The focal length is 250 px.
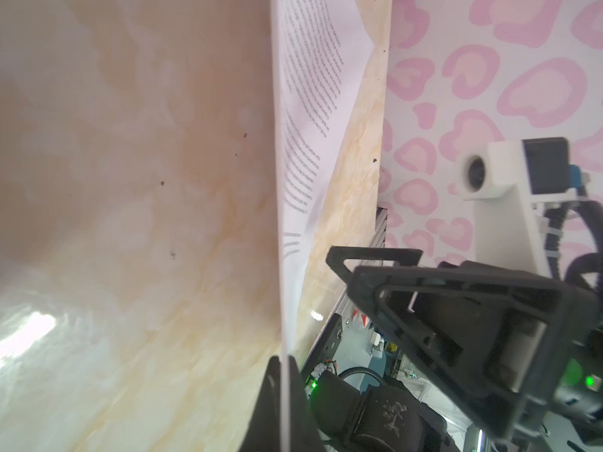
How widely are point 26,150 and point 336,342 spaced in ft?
1.325

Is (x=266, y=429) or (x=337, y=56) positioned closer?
(x=266, y=429)

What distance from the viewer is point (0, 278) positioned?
0.229ft

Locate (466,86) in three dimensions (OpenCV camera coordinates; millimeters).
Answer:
(209, -167, 342)

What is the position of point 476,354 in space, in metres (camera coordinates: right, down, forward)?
(0.078, 0.054, 0.120)

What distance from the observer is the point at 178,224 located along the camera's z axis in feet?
0.390

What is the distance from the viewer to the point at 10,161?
6.6 cm

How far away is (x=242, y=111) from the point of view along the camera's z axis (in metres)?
0.135

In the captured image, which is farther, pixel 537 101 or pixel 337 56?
pixel 537 101

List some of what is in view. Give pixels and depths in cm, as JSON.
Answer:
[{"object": "single printed sheet", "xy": [303, 117], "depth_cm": 18.5}]

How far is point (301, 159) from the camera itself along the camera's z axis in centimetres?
19.7

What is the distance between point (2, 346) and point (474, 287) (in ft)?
0.589

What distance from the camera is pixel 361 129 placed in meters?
0.289

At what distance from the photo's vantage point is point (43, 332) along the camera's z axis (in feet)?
0.270

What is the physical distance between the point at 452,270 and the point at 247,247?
116mm

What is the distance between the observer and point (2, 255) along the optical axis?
0.069 meters

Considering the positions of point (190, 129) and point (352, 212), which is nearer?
point (190, 129)

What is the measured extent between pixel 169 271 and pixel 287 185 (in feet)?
0.331
